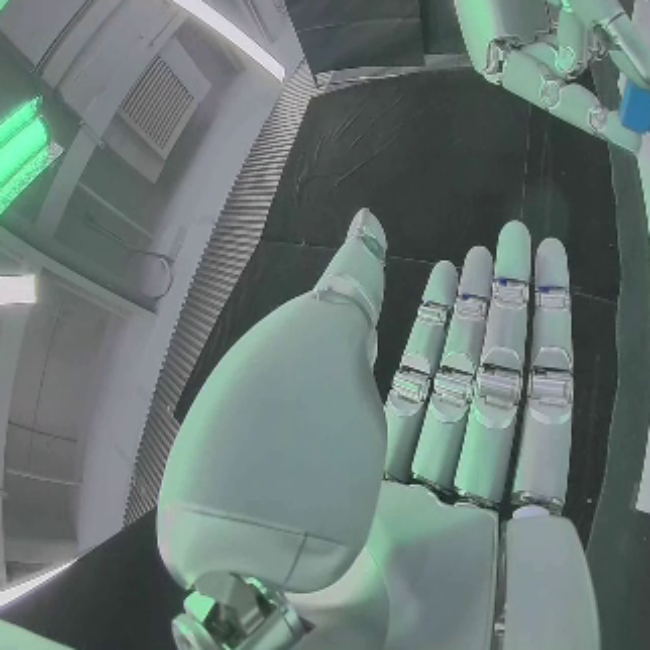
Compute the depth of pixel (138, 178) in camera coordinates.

172.2 centimeters

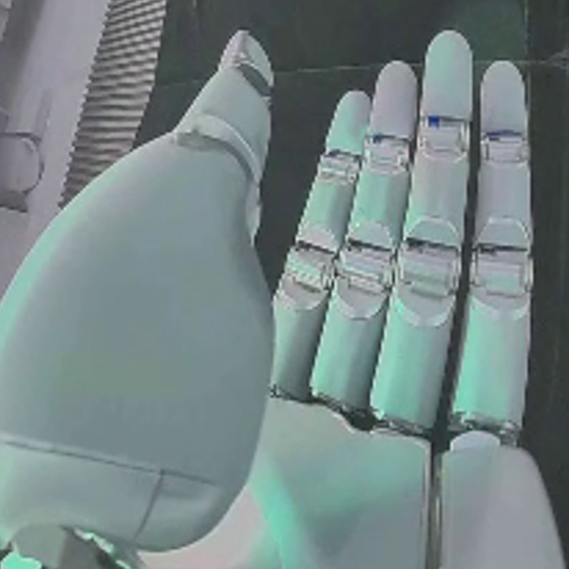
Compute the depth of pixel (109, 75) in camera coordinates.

130.7 centimeters

